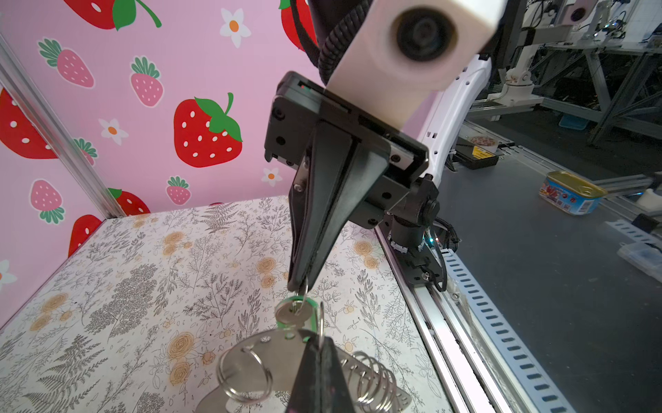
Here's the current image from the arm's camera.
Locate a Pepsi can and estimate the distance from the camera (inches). I can't find the Pepsi can in this picture.
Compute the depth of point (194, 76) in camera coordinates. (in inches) roughly 20.9 inches
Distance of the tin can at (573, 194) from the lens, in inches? roughly 19.4 inches
